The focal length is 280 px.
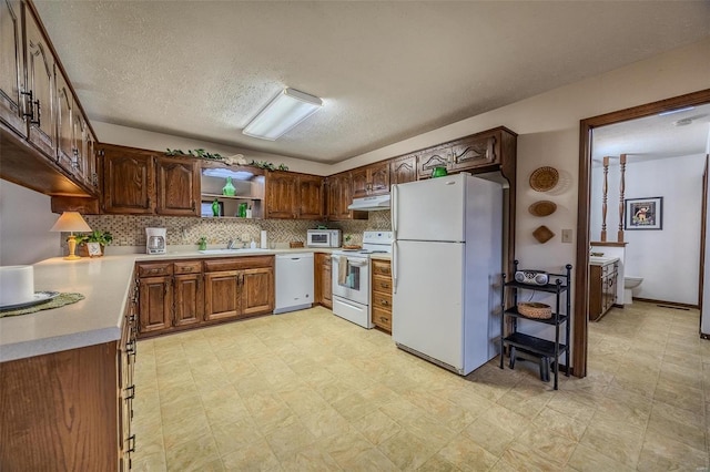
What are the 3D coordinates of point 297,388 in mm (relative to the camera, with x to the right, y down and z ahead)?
(-454, 1213, 2230)

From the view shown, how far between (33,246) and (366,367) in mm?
3131

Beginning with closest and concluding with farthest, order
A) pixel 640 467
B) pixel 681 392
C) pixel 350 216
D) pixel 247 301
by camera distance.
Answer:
pixel 640 467 → pixel 681 392 → pixel 247 301 → pixel 350 216

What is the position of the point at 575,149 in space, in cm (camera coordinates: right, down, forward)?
(189, -75, 241)

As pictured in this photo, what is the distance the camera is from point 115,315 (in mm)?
985

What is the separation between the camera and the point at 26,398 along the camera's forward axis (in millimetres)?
762

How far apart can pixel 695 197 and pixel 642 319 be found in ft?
7.44

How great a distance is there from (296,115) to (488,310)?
2700mm

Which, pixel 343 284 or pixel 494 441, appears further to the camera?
pixel 343 284

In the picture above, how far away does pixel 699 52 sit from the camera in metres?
1.87

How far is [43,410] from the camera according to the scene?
78 centimetres

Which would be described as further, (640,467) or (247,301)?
(247,301)

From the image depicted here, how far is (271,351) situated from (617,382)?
9.95 ft

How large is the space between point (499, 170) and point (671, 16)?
4.32 ft

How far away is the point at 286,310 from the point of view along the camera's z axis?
414cm

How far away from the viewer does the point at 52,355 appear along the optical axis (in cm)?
79

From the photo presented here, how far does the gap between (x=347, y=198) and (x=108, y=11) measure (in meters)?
3.25

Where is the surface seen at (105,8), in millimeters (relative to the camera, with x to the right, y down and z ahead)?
(-1403, -1284, 1579)

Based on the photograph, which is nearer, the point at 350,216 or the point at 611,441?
the point at 611,441

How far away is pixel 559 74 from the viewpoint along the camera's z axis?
226cm

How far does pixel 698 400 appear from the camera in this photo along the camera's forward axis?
2016 millimetres

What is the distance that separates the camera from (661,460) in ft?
4.99

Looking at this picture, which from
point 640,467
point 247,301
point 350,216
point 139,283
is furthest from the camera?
point 350,216
